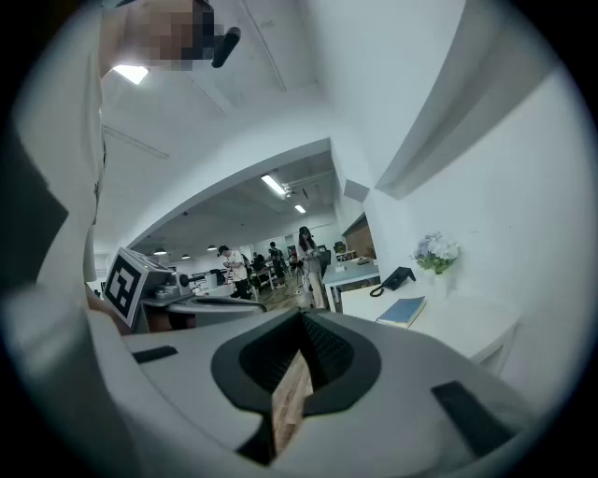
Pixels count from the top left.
[INFO] pixel 420,157 depth: 53.5 cm.
[INFO] pixel 374,231 ↔ pixel 391,272 distance: 39.8 cm.
[INFO] pixel 420,157 to pixel 244,220 straight line: 522.2 cm.
[INFO] depth of pixel 270,164: 142.4 cm.
